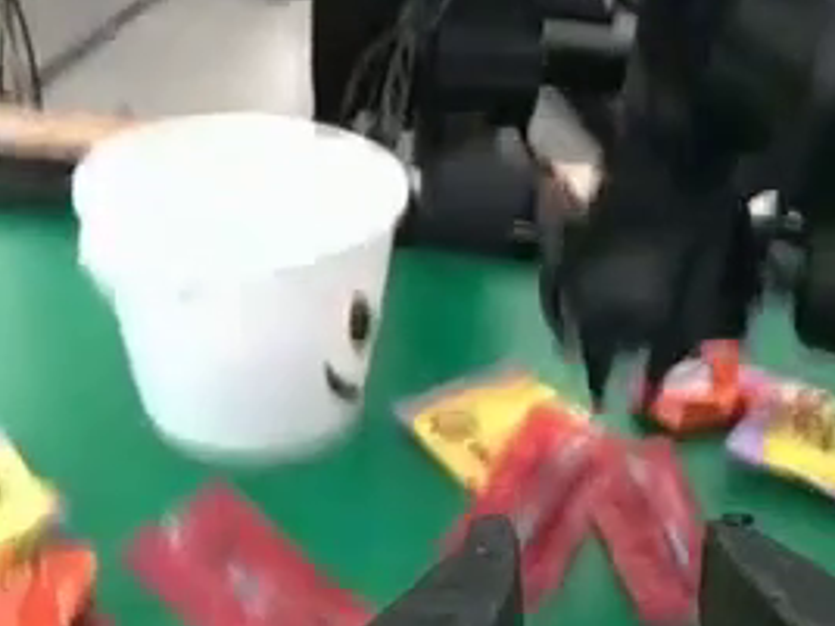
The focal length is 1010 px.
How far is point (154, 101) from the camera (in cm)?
308.7
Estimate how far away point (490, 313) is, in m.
0.605
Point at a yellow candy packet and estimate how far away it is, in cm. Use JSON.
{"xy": [802, 437], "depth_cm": 49.8}
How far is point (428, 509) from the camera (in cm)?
45.7
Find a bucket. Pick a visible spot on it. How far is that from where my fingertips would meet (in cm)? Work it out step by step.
Where the fingertips would meet: pixel (616, 563), depth ≈ 11.0 cm
Bucket: pixel (241, 203), depth ≈ 51.2 cm
Forward = object depth - fingertip depth = 51.2 - 11.0 = 40.2 cm
Right of the fingertips ≈ -15.3 cm
Down from the fingertips ≈ -11.2 cm
Distance = √(forward² + right² + down²) = √(40.2² + (-15.3)² + (-11.2)²) = 44.4 cm
